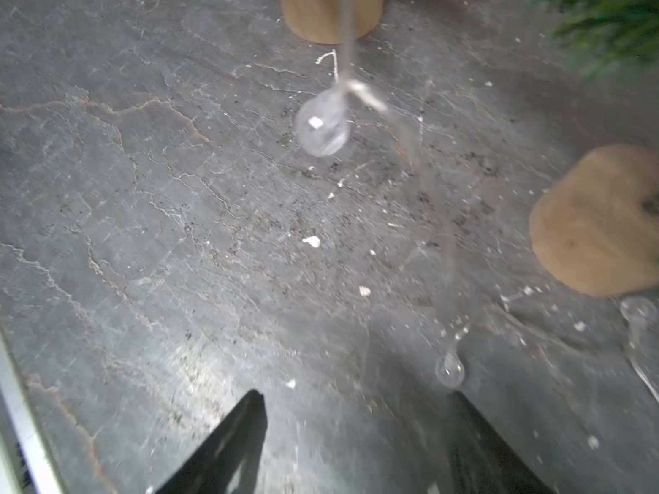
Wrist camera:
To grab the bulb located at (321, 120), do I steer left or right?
left
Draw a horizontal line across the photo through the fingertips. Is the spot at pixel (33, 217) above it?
yes
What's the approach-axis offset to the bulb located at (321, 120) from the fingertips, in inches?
8.1in
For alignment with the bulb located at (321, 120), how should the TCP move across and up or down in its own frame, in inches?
left 1.4in, up 2.6in
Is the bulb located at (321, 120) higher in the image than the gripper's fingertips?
yes
